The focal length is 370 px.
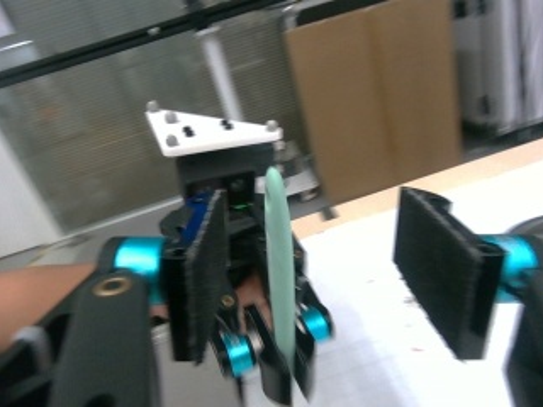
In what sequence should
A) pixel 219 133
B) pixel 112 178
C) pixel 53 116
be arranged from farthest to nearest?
pixel 112 178, pixel 53 116, pixel 219 133

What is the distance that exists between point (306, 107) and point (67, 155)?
1.568 meters

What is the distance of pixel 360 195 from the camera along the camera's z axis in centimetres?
183.3

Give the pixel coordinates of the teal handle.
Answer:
(280, 272)

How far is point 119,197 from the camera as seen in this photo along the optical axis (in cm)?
242.4

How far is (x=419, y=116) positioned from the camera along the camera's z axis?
1.753 meters

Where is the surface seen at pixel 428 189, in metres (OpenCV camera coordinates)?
(0.232, -0.021, 0.541)

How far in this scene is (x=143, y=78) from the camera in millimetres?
2190

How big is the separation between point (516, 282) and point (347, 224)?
43.6 centimetres

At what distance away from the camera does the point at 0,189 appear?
232.7 centimetres

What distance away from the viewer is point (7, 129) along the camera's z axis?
216.9 centimetres

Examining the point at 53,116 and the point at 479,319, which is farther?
the point at 53,116

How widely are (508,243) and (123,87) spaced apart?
241.0 centimetres

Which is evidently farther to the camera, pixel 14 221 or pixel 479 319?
pixel 14 221

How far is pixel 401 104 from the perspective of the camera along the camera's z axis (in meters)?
1.707

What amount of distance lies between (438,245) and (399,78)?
1.771 metres

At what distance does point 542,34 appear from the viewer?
1648 mm

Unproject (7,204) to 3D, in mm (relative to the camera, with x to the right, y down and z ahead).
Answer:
(-1696, 5, 2369)
